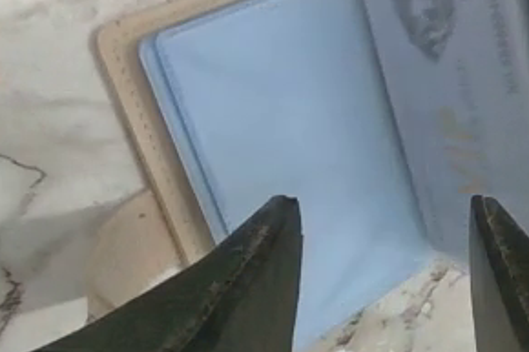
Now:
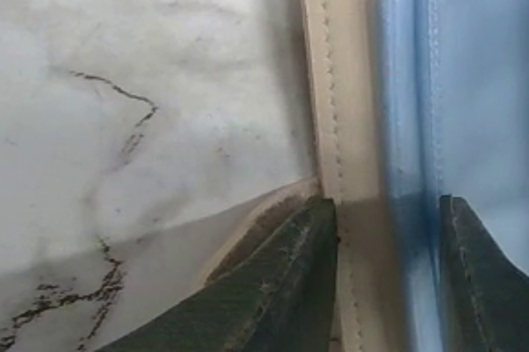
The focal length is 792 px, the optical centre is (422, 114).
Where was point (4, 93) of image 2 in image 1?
out of view
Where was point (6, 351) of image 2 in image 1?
out of view
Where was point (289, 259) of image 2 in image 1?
on the gripper
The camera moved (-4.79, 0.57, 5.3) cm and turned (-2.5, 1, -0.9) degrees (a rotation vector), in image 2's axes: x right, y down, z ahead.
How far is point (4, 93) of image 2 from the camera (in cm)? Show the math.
In image 1: out of view, so can't triangulate
Depth by eye ≈ 11.4 cm
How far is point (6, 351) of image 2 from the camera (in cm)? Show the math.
In image 1: out of view, so can't triangulate
Depth by eye ≈ 11.8 cm
